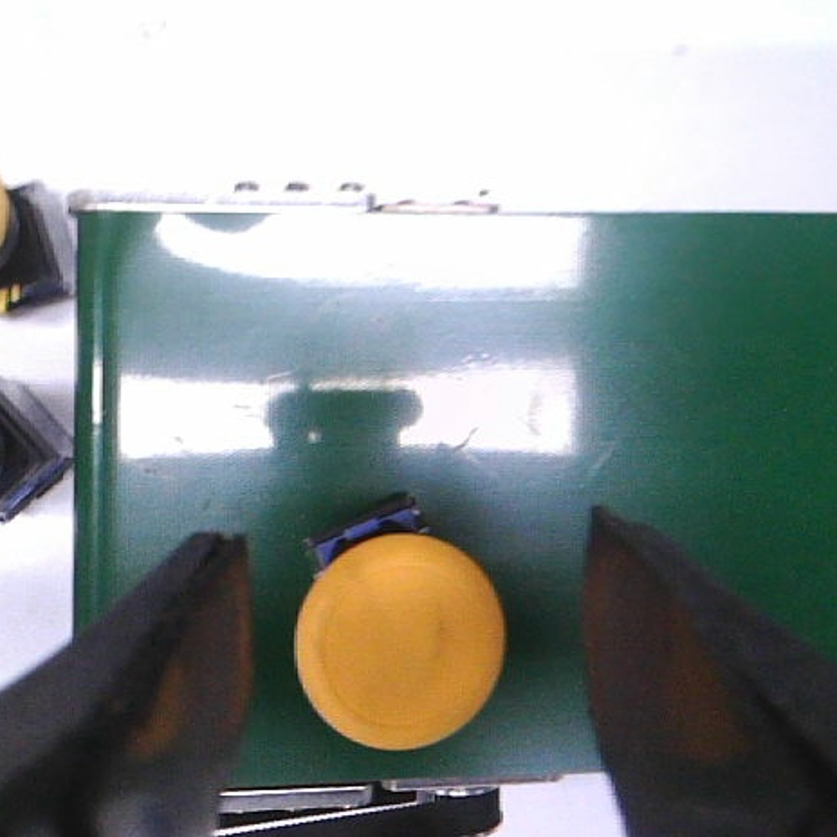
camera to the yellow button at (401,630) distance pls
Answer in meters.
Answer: 0.182 meters
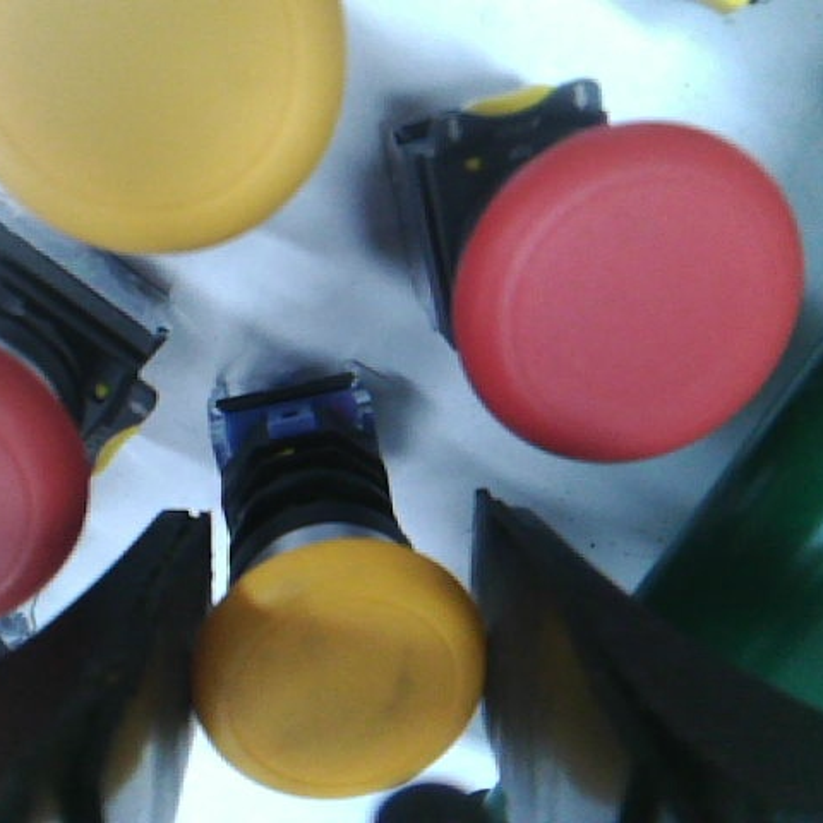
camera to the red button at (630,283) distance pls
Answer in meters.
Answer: 0.090 meters
